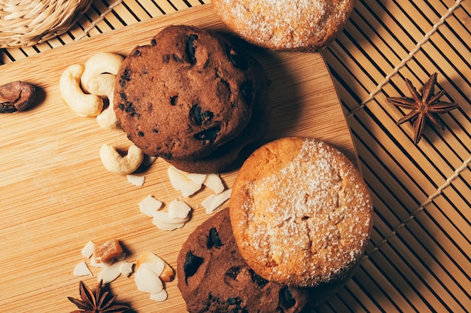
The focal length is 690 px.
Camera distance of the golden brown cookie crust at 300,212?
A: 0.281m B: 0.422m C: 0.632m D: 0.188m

A

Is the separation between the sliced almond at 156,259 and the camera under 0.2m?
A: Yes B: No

B

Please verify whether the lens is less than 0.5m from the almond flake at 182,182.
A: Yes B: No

A

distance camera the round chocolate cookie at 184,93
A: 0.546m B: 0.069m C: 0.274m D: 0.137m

C

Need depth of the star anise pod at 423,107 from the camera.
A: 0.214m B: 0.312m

B

